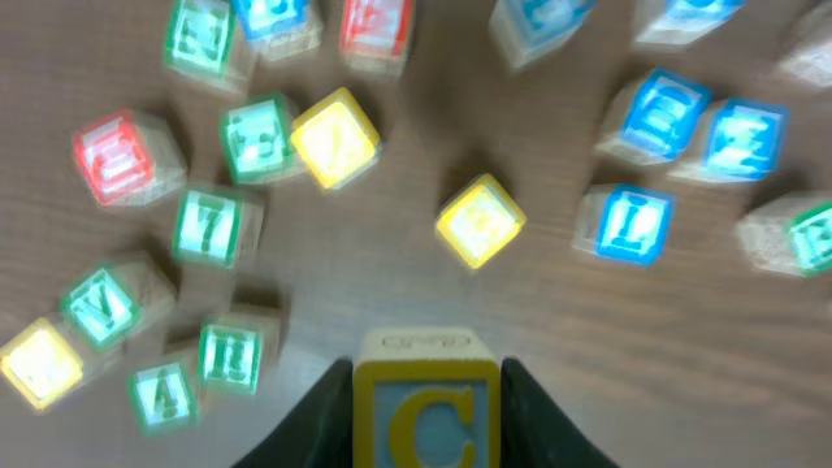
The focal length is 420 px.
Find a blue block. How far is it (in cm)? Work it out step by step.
Position in the image: (637, 216)
Edge pixels: (625, 261), (643, 190)
Apparent size = sqrt((643 - 625)**2 + (261 - 190)**2) = 73 px
Real size ~ 3.5 cm
Distance = focal length * real size / apparent size = 420 * 3.5 / 73 = 20.1 cm
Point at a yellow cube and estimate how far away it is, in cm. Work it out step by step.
Position in the image: (336, 141)
Edge pixels: (312, 106), (359, 172)
Apparent size = sqrt((359 - 312)**2 + (172 - 106)**2) = 81 px
Real size ~ 3.7 cm
Distance = focal length * real size / apparent size = 420 * 3.7 / 81 = 19.2 cm
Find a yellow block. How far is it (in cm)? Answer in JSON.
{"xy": [42, 364], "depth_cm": 20.3}
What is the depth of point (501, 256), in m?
0.232
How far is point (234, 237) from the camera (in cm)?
19.9
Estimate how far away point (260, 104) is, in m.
0.203
